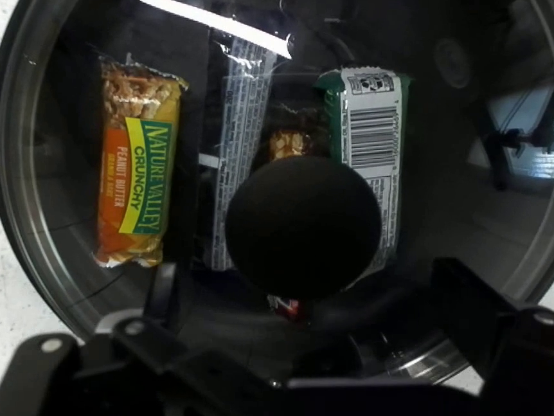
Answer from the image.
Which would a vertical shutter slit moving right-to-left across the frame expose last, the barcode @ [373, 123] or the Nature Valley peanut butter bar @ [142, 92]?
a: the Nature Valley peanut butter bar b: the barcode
a
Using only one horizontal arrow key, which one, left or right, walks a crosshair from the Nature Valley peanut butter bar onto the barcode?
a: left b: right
b
